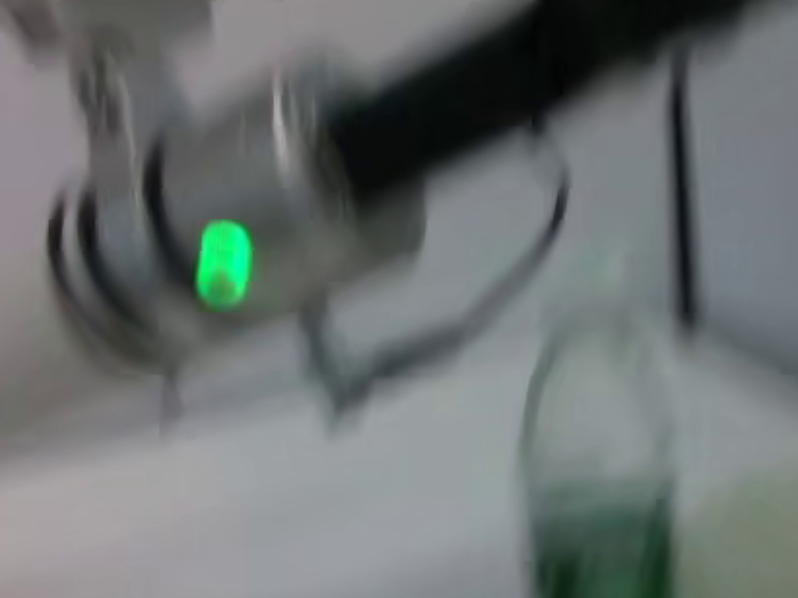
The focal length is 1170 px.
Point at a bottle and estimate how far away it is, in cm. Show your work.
Location: (598, 430)
Edge pixels: (526, 506), (672, 500)
Apparent size = sqrt((672 - 526)**2 + (506 - 500)**2) = 146 px
Real size ~ 5.5 cm
Distance from the camera = focal length * real size / apparent size = 1170 * 5.5 / 146 = 44.1 cm
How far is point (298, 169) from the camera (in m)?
0.303
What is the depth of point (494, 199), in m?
0.867
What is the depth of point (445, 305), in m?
0.882
